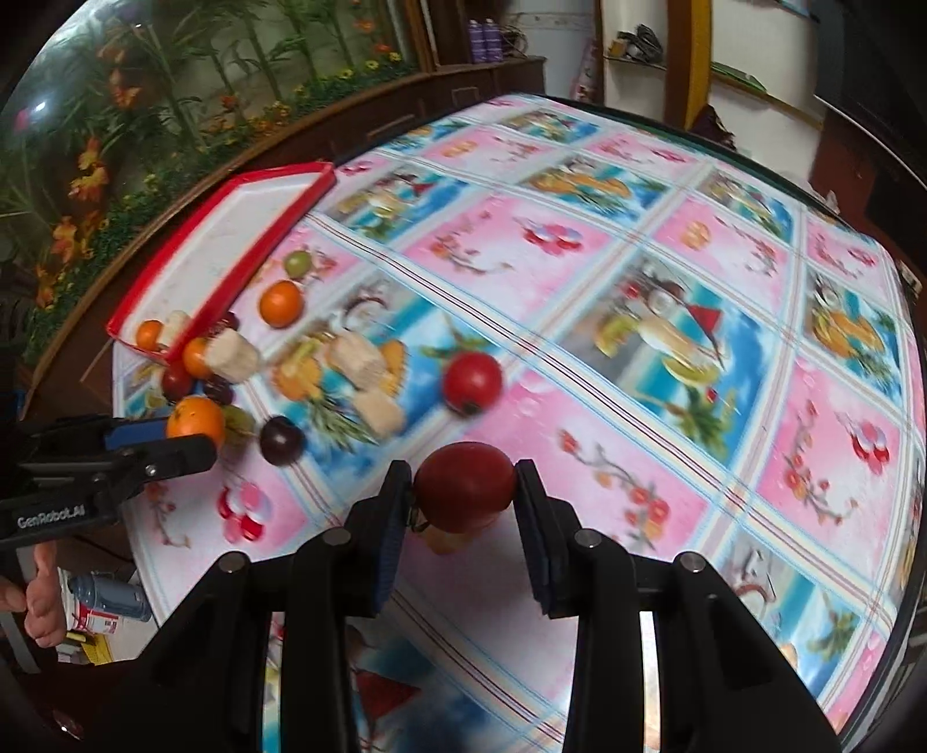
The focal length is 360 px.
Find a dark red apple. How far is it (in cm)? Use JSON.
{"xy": [464, 482], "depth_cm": 10.8}
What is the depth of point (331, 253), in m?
0.288
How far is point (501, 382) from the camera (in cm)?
16.9
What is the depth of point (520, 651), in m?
0.118
